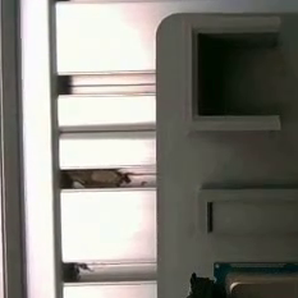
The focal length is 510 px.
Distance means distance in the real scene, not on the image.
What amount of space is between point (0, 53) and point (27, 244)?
82 millimetres

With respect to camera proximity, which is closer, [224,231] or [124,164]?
[224,231]

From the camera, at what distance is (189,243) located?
8.32 inches

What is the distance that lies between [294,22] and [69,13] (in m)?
0.095

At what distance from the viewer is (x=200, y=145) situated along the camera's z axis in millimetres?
208

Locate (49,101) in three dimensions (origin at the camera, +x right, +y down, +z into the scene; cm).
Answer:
(-4.1, -2.0, 22.4)

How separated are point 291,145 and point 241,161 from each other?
0.071 feet

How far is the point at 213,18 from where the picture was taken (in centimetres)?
16.8

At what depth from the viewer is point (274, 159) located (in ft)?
0.667

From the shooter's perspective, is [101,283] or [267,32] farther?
[101,283]

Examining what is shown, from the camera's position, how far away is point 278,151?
0.203 m

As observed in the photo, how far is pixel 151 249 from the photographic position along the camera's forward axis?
0.223 m

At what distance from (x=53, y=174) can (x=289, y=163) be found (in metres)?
0.100

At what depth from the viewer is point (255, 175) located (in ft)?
0.673

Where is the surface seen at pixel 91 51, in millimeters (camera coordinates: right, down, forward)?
(-24, -41, 220)

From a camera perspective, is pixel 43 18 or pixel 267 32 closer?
pixel 267 32

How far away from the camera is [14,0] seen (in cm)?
22.5
